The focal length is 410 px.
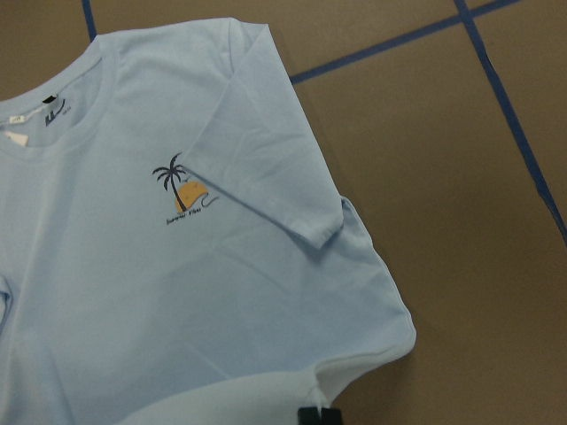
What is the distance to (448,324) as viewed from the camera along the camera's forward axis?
0.371 meters

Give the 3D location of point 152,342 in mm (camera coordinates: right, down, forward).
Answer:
(-133, 133, 414)

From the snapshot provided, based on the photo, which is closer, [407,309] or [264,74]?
[407,309]

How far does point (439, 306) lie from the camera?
376 mm

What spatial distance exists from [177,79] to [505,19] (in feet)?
1.147

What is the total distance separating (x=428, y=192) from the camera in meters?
0.395

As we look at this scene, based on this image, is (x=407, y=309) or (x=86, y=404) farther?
(x=86, y=404)

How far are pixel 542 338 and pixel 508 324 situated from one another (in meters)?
0.030

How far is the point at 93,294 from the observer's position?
0.434 metres

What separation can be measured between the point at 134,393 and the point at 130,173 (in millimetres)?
229

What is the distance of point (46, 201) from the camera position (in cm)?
46.0

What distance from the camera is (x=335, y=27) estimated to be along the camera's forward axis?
17.37 inches

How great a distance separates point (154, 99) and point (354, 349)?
0.342 metres

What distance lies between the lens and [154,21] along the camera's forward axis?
0.481 meters

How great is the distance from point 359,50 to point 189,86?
0.190 meters

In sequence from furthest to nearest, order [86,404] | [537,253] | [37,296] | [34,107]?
[34,107]
[37,296]
[86,404]
[537,253]

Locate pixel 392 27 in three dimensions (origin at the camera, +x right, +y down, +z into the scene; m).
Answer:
(0.114, -0.193, 0.430)

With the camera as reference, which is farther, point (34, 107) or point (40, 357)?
point (34, 107)

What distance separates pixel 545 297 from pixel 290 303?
22.9 centimetres

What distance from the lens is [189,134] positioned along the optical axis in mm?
447

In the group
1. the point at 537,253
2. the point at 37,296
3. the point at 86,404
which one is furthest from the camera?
the point at 37,296

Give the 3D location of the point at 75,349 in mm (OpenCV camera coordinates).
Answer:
(-218, 144, 426)

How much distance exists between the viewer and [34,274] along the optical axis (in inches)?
17.64
